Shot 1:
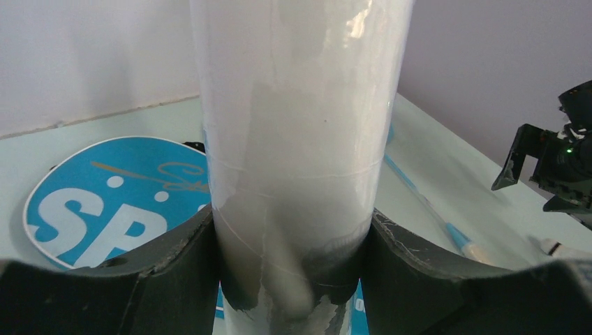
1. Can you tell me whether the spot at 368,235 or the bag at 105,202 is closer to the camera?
the spot at 368,235
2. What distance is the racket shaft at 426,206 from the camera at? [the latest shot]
~54.4 cm
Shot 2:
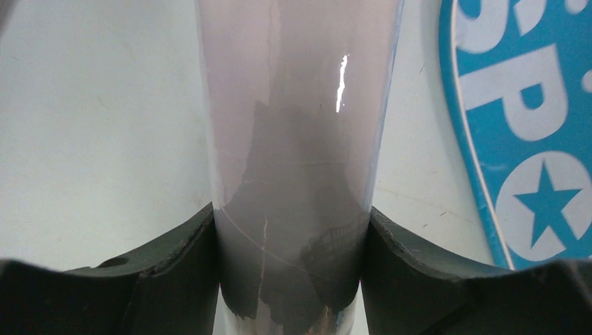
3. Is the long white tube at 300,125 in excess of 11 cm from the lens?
no
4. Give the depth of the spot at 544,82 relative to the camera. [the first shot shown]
~62.4 cm
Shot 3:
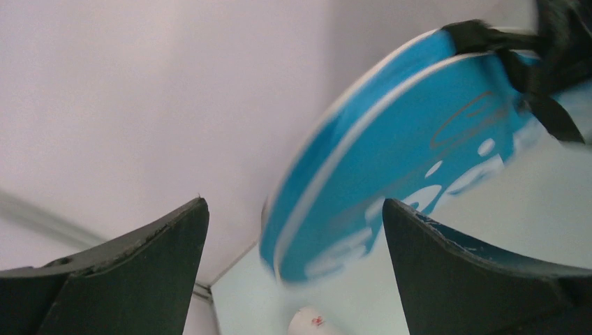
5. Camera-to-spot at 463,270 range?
~7.6 cm
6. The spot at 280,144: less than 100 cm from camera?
yes
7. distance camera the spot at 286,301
~60.9 cm
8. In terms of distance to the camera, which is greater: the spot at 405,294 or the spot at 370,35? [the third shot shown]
the spot at 370,35
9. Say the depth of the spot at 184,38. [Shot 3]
~53.7 cm
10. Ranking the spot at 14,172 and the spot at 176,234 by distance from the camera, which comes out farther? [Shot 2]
the spot at 14,172
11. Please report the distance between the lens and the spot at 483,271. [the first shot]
~6.0 cm
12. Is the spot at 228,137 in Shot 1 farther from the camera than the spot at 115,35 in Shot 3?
no
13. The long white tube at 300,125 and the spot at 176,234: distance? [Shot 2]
~5.5 cm
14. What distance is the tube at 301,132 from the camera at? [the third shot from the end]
~7.7 cm
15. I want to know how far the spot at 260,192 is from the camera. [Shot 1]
~8.5 cm
